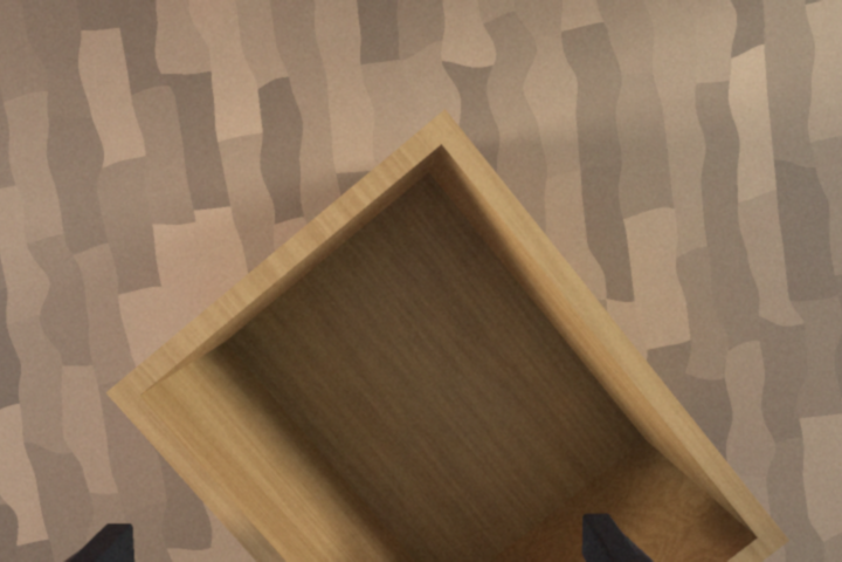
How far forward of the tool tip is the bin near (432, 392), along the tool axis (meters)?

0.053

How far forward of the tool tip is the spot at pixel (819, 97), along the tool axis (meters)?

0.055

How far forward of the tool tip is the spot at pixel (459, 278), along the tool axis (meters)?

0.053

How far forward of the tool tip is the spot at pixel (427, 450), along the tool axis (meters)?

0.053

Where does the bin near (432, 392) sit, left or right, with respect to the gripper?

right

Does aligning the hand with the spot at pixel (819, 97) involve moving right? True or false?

true

